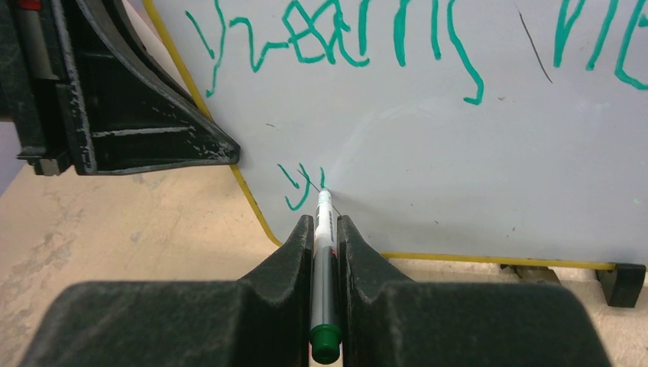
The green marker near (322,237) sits 129 millimeters from the camera.
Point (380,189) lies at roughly 204 millimeters from the camera.
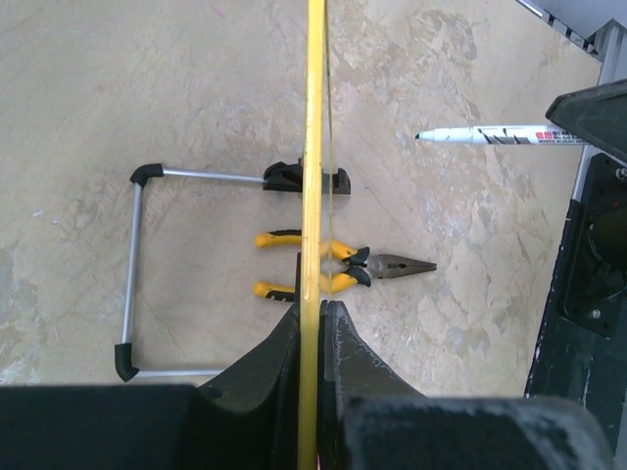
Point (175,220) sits 331 millimeters from the camera.
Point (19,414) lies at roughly 34 millimeters from the camera.
